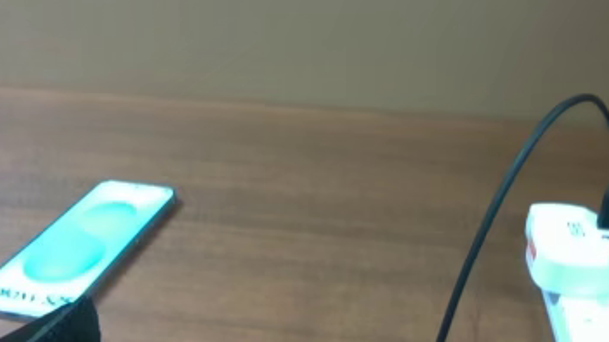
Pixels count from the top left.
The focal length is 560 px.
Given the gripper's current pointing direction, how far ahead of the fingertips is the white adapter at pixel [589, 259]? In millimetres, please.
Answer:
197 mm in the pointing direction.
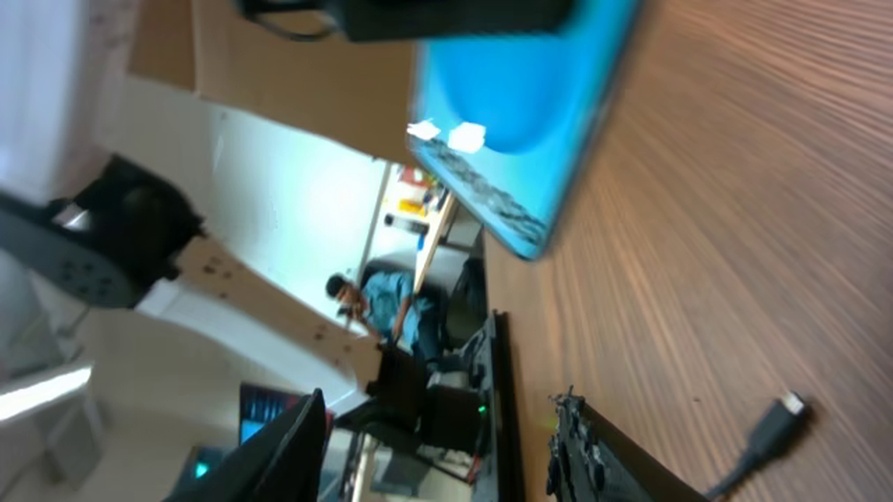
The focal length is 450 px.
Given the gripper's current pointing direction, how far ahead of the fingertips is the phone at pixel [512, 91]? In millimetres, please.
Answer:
53 mm in the pointing direction.
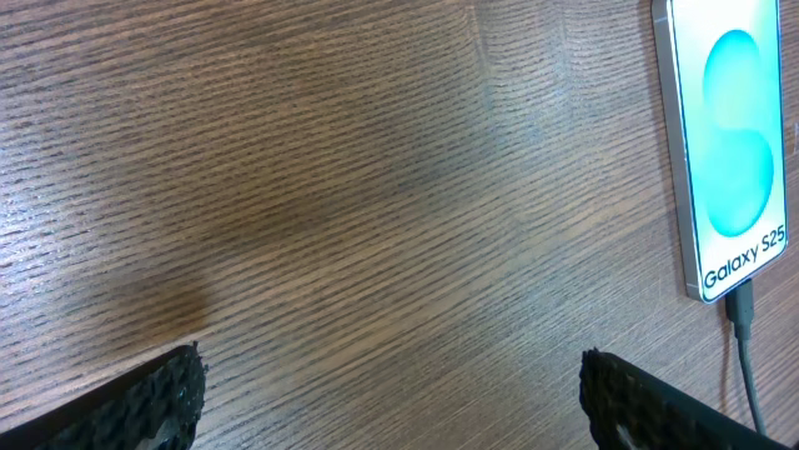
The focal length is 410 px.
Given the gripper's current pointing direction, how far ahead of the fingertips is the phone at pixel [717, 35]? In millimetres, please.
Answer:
116 mm in the pointing direction.
